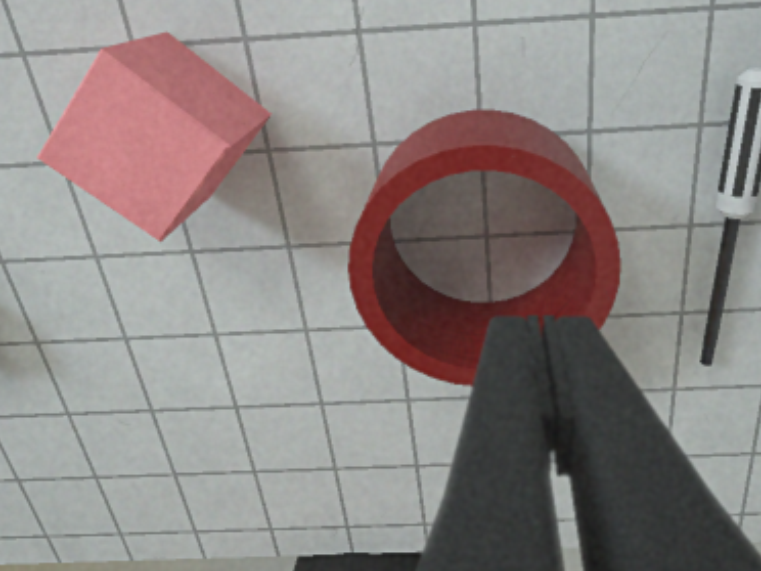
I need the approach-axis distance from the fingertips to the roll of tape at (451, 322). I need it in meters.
0.122 m
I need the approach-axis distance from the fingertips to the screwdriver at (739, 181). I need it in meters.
0.127 m
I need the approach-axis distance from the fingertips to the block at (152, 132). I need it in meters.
0.095 m
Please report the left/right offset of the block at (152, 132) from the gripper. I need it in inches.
4.5 in to the left
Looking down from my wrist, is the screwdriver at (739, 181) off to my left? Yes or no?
no
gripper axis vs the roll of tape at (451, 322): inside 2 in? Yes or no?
no
